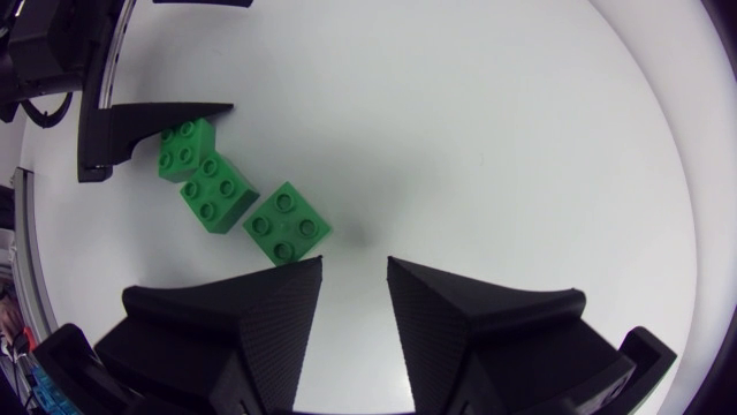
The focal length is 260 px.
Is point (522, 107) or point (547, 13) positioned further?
point (547, 13)

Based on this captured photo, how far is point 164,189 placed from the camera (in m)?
0.137

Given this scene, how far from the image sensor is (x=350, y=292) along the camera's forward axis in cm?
13.1

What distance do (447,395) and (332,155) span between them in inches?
4.91

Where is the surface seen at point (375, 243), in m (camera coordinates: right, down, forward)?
(0.009, 0.026, 0.136)

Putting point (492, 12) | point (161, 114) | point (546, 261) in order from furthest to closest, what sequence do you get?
1. point (492, 12)
2. point (546, 261)
3. point (161, 114)

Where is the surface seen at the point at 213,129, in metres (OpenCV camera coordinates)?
(-0.090, -0.040, 0.143)

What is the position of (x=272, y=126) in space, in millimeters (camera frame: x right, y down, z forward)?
(-51, -40, 146)

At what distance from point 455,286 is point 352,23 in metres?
0.180

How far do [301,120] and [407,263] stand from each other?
101 millimetres

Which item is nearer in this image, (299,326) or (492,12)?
(299,326)

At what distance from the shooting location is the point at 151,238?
13.2 cm

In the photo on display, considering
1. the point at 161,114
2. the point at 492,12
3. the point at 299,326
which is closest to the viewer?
the point at 299,326

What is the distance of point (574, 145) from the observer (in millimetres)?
150

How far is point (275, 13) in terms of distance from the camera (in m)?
0.163

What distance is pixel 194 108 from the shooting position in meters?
0.121

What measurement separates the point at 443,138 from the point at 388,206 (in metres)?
0.053

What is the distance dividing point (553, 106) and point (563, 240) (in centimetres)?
10.2

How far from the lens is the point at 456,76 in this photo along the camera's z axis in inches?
6.10

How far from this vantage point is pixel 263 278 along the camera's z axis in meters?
0.065

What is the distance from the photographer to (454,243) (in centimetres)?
13.6

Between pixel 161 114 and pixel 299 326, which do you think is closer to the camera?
pixel 299 326
